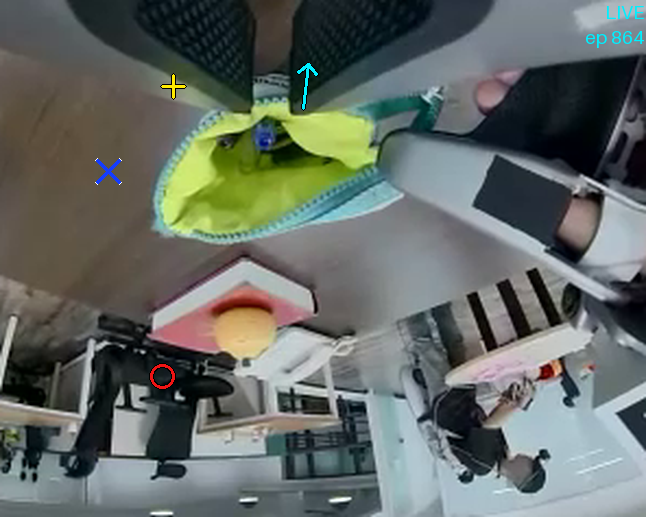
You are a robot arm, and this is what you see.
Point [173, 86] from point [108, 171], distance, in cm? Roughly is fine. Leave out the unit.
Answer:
28
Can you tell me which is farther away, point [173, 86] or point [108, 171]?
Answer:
point [108, 171]
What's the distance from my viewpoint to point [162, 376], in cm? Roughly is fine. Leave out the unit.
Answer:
205
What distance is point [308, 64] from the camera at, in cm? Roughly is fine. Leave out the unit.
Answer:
10
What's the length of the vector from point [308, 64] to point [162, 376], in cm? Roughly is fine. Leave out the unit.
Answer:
242
